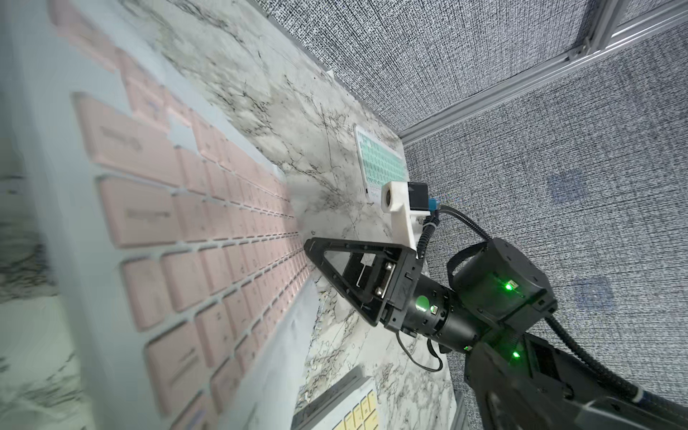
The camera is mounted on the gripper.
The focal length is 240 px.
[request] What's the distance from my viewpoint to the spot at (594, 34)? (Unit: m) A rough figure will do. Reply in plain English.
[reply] In camera coordinates, the spot at (594, 34) has a depth of 0.49 m.
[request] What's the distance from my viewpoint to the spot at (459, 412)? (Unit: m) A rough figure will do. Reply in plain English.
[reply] In camera coordinates, the spot at (459, 412) has a depth of 0.61 m.
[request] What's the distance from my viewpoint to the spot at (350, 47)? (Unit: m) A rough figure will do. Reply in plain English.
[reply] In camera coordinates, the spot at (350, 47) has a depth of 0.45 m.
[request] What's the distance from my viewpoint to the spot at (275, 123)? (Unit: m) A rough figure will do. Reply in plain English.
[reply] In camera coordinates, the spot at (275, 123) has a depth of 0.30 m.
